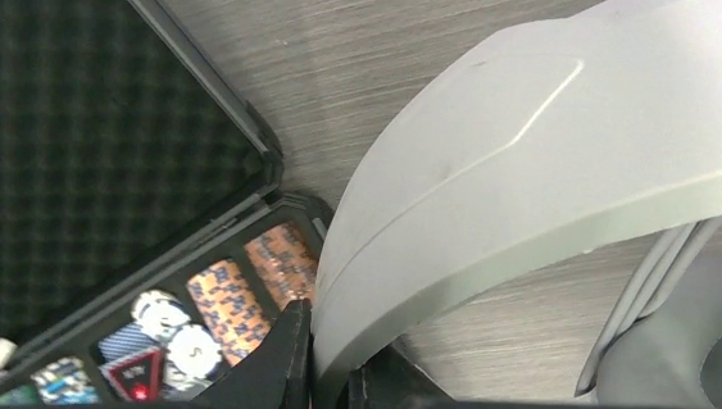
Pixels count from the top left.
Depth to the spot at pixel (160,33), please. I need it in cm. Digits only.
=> 30.5
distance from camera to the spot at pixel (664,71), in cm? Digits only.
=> 7.4
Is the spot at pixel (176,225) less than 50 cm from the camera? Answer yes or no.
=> Yes.
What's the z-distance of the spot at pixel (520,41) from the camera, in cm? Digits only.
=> 9.5
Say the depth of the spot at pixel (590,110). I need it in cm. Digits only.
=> 7.6
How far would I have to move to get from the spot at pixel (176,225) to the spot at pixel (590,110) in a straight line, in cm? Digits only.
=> 35.5
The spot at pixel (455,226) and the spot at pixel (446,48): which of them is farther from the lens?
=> spot at pixel (446,48)
